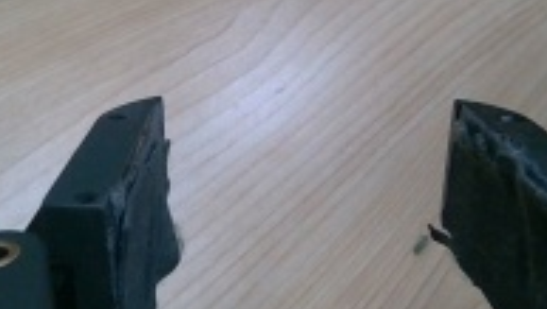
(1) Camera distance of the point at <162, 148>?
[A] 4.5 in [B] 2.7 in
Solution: [A]
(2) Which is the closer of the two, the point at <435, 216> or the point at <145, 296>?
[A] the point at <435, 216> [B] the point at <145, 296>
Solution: [B]
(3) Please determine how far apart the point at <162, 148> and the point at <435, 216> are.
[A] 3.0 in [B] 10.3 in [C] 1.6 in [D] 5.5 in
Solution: [D]
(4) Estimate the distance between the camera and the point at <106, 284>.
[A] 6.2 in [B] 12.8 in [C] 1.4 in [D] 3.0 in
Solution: [D]
